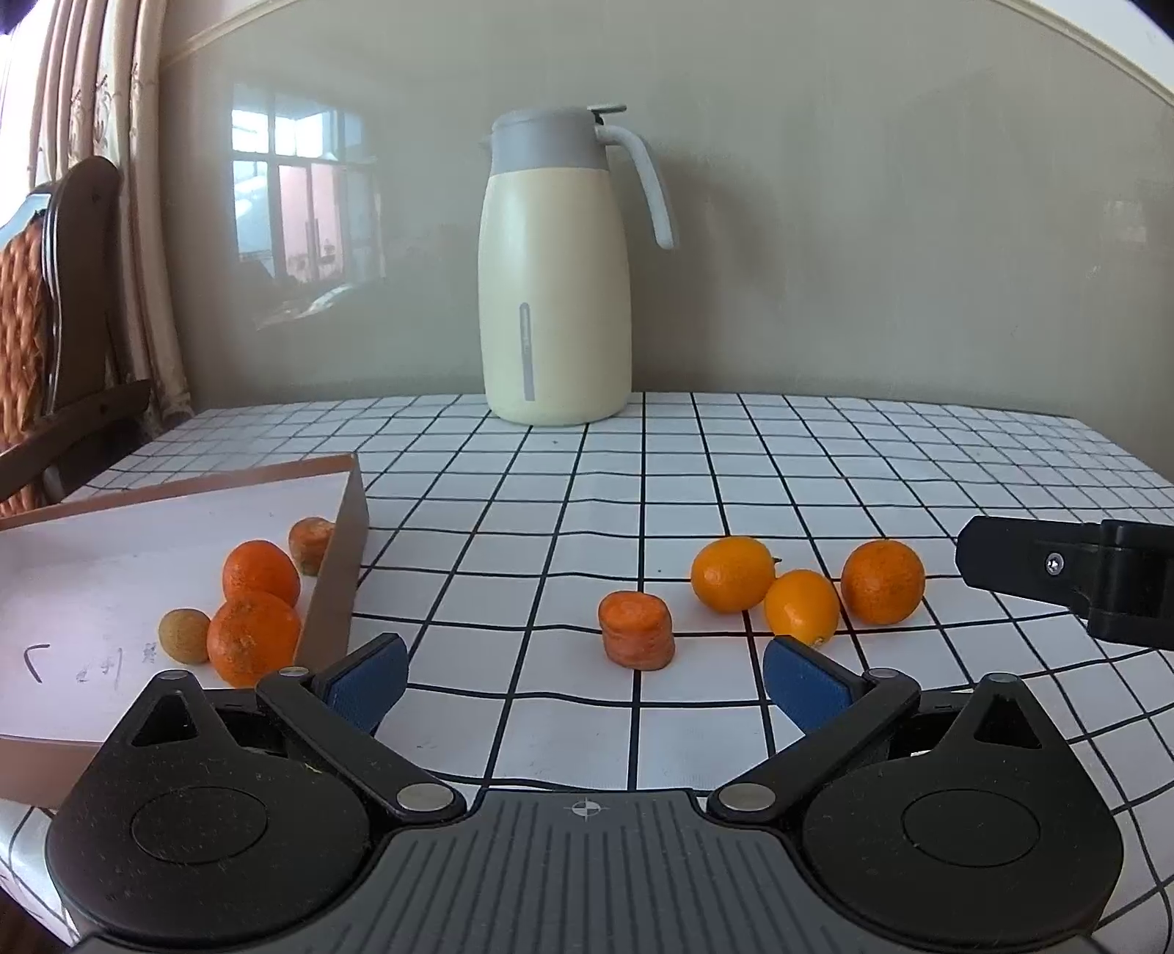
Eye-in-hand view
If this image were a map with north pointing up, which of the squat orange fruit seen at (731, 574) or the tall cream thermos jug would lie further north?
the tall cream thermos jug
Assuming they are the same real size, which would fill less of this camera's frame, the squat orange fruit seen at (731, 574) or the tall cream thermos jug?
the tall cream thermos jug
To drag the squat orange fruit seen at (731, 574) away from the small tan fruit seen at (181, 627), should I pull it leftward in the picture?
no
If pixels are streamed from the bottom row upward, does the small tan fruit seen at (181, 627) arrive after the tall cream thermos jug?
no
Taking error as where the robot ended minus where it should be, in image x increasing rightward: if it should be at the tall cream thermos jug but ended at the small tan fruit seen at (181, 627), is the error positive or negative?
negative
Imagine a barrier running down the left edge of the frame. Which would be nearer to it sideways, the tall cream thermos jug or the squat orange fruit seen at (731, 574)?
the tall cream thermos jug
